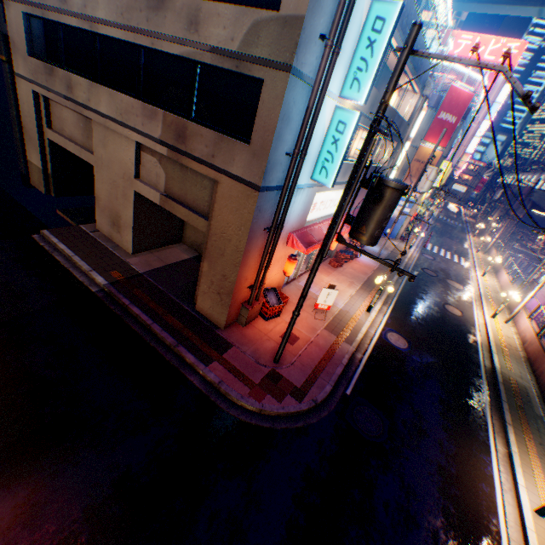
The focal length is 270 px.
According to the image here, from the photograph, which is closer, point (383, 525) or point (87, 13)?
point (383, 525)

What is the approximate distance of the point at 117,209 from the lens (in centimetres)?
1307

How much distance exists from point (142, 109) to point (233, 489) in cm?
1221

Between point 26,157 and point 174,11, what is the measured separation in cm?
3399

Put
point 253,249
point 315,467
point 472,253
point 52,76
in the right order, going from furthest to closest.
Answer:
1. point 472,253
2. point 52,76
3. point 253,249
4. point 315,467

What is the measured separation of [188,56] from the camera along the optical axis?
8.14 metres

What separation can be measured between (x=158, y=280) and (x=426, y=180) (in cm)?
1797

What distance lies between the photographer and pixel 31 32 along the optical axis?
1262cm

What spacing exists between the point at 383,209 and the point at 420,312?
1355 cm

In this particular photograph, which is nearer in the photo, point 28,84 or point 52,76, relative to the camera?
point 52,76

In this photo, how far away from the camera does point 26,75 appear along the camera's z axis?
44.2 ft

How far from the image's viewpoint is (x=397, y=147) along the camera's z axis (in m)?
20.0

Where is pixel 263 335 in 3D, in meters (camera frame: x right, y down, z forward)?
(-0.37, 2.59, 11.29)

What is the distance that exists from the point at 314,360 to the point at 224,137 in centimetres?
863

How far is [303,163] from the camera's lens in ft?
28.6

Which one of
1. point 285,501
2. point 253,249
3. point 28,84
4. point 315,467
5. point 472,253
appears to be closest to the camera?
point 285,501

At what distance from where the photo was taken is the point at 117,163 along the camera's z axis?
11992mm

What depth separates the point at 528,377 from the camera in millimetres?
14172

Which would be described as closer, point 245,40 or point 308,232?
point 245,40

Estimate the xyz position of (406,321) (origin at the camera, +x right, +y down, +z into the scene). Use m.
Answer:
(7.85, 2.87, 15.95)

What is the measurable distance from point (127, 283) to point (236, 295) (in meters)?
5.02

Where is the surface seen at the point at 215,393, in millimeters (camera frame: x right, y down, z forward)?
(-1829, 3862, 8672)

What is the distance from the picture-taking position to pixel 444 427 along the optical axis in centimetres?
1013
